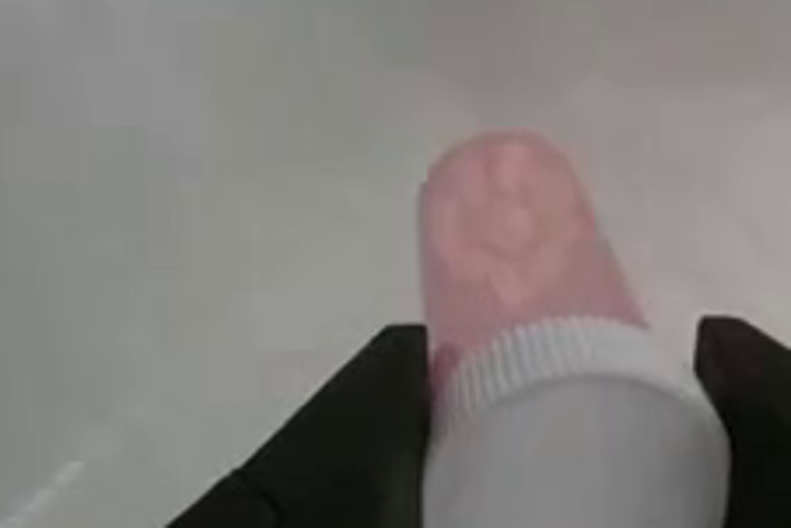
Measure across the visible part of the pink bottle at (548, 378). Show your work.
Actual span ≈ 2.1 cm
Opposite edges: (433, 380), (696, 377)
Apparent span = √((696 - 433)² + (380 - 377)²) = 263 px
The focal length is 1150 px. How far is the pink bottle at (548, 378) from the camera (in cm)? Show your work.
Distance from the camera = focal length · actual span / apparent span = 1150 · 2.1 / 263 = 9.2 cm
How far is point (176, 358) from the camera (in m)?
0.214
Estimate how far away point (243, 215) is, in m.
0.201
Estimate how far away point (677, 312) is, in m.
0.197
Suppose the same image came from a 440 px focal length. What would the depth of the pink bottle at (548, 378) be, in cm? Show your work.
Distance from the camera = focal length · actual span / apparent span = 440 · 2.1 / 263 = 3.5 cm
